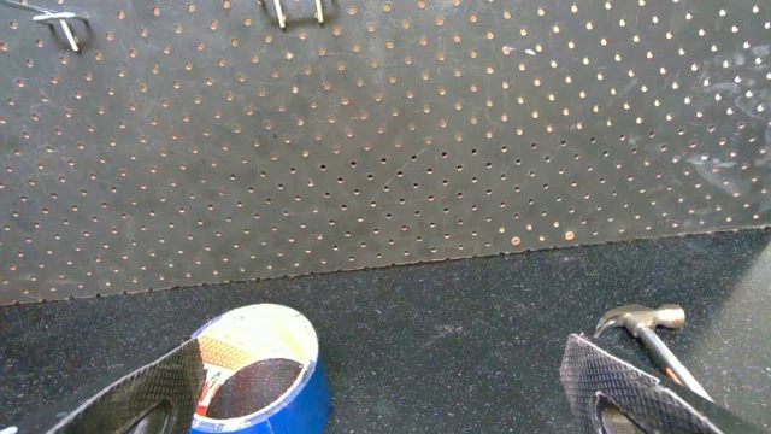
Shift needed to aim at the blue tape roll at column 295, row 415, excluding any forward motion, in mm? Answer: 49 to the left, 120 down
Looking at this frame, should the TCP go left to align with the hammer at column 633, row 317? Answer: no
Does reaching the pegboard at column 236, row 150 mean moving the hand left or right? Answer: left
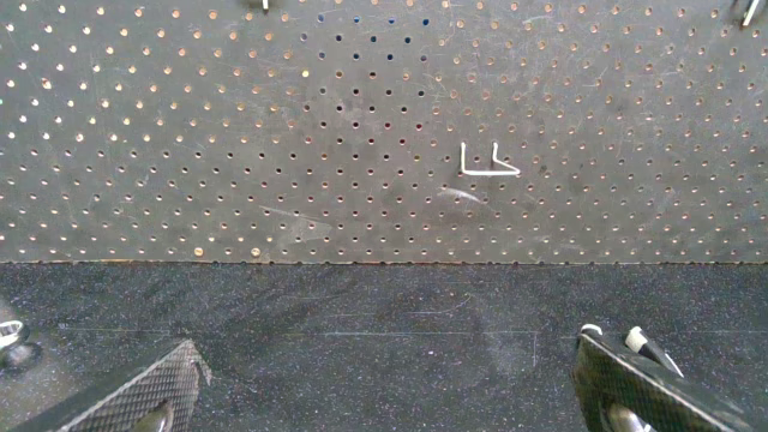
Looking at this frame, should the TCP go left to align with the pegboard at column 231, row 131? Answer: yes
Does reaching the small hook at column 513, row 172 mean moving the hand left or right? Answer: right
